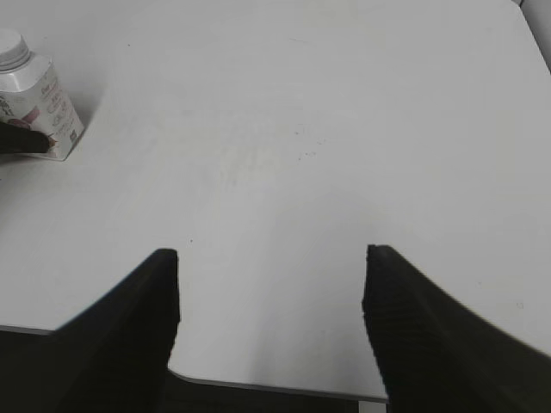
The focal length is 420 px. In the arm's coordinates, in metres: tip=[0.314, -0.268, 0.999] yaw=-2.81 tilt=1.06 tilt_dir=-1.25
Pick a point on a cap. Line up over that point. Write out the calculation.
Cap: at (14, 51)
Going straight down, the gripper lands: below the image
Gap right in the image ≈ -0.215 m
Gap up in the image ≈ 0.266 m
Image right, in the arm's axes = (cos(yaw), sin(yaw)) = (cos(-2.81), sin(-2.81)) = (-0.946, -0.326)
Image up, in the arm's axes = (-sin(yaw), cos(yaw)) = (0.326, -0.946)
Move = gap right · image right + gap up · image up = -0.215 · (-0.946, -0.326) + 0.266 · (0.326, -0.946) = (0.290, -0.182) m
Goal = tip + move = (0.314, -0.268) + (0.290, -0.182) = (0.604, -0.450) m
Distance to move = √(0.290² + (-0.182)²) = 0.342 m
Lined up to begin with (within 0.02 m)? 0.342 ≥ 0.02, so no
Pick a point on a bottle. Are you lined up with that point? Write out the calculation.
Bottle: at (35, 103)
Going straight down, the gripper lands: below the image
Gap right in the image ≈ -0.209 m
Gap up in the image ≈ 0.247 m
Image right, in the arm's axes = (cos(yaw), sin(yaw)) = (cos(-2.81), sin(-2.81)) = (-0.946, -0.326)
Image up, in the arm's axes = (-sin(yaw), cos(yaw)) = (0.326, -0.946)
Move = gap right · image right + gap up · image up = -0.209 · (-0.946, -0.326) + 0.247 · (0.326, -0.946) = (0.278, -0.166) m
Goal = tip + move = (0.314, -0.268) + (0.278, -0.166) = (0.592, -0.434) m
Distance to move = √(0.278² + (-0.166)²) = 0.324 m
Lined up (within 0.02 m)? 0.324 ≥ 0.02, so no
